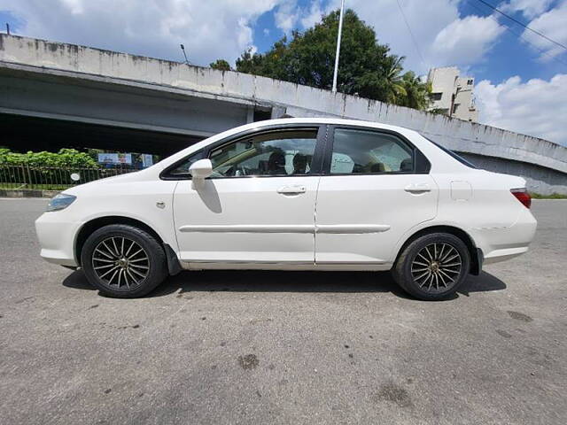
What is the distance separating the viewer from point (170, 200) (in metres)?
2.45

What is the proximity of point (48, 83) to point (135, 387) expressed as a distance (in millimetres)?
14013

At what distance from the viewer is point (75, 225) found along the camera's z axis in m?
2.49

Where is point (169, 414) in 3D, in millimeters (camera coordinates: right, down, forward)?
(-615, 1094, 1431)

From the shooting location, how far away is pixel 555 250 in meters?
4.68

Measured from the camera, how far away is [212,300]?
2568mm

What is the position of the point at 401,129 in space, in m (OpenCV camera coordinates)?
(1.23, -0.86, 2.74)

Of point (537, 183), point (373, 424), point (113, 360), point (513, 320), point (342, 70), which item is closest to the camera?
point (373, 424)

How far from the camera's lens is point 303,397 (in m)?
1.55

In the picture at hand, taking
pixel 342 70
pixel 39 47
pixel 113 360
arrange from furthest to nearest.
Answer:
1. pixel 342 70
2. pixel 39 47
3. pixel 113 360

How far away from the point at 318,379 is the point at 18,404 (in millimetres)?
1696

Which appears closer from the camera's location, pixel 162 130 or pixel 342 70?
pixel 162 130

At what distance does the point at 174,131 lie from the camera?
12359 mm

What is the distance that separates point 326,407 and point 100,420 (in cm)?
121

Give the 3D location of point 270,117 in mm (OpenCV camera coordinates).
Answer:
(-604, -4476, 12438)

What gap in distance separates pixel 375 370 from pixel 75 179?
10.2 metres

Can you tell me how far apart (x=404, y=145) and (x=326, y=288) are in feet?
5.52

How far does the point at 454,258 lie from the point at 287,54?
29.4 m

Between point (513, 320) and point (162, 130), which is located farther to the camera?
point (162, 130)

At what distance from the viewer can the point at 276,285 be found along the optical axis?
2896 mm

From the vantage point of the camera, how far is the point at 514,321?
238cm

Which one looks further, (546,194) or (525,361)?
(546,194)

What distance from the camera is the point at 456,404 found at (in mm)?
1531
